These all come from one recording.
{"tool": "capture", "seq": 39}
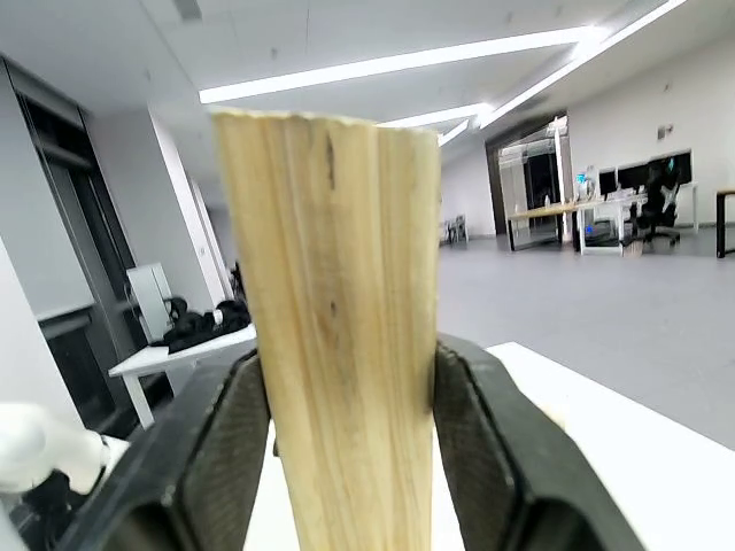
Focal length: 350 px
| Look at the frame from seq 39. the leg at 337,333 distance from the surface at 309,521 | 6 centimetres |
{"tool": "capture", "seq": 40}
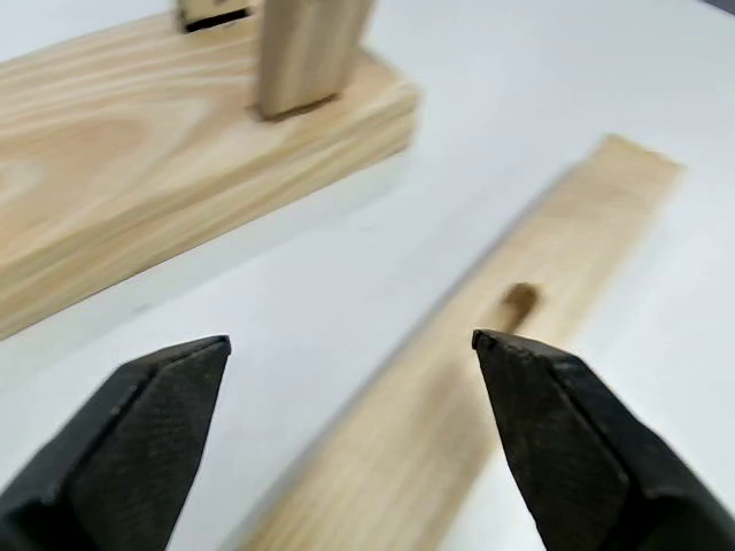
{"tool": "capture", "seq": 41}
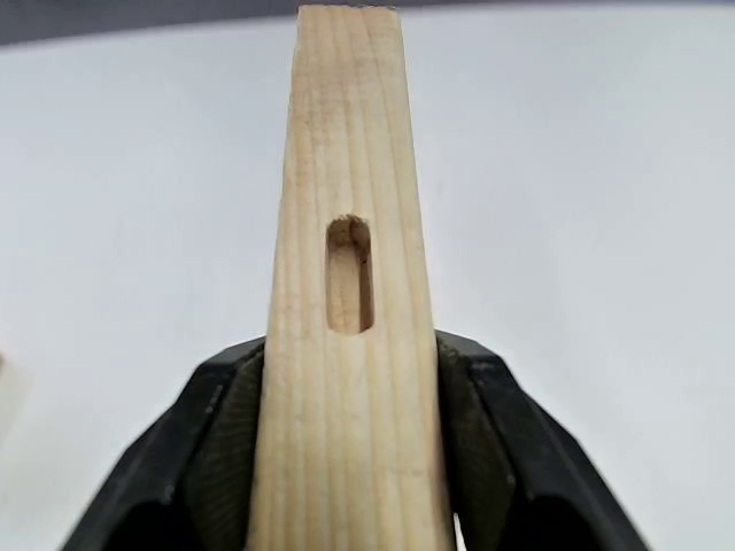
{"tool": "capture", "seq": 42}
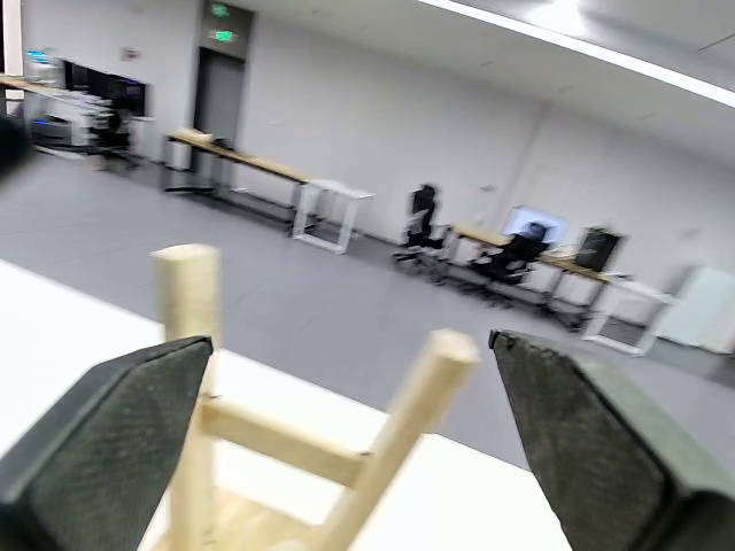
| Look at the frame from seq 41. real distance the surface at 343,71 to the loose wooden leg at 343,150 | 3 centimetres |
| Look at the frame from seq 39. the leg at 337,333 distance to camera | 8 centimetres |
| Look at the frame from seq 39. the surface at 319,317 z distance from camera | 8 centimetres |
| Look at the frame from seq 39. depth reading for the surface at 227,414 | 7 centimetres |
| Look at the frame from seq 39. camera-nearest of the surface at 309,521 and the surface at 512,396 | The surface at 512,396 |
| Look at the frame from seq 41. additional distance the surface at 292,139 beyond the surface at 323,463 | 3 centimetres |
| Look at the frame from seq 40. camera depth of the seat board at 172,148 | 14 centimetres |
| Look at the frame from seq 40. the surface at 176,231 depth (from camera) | 14 centimetres |
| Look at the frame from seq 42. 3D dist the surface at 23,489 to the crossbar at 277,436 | 15 centimetres |
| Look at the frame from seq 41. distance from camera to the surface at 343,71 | 12 centimetres |
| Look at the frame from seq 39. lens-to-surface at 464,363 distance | 8 centimetres |
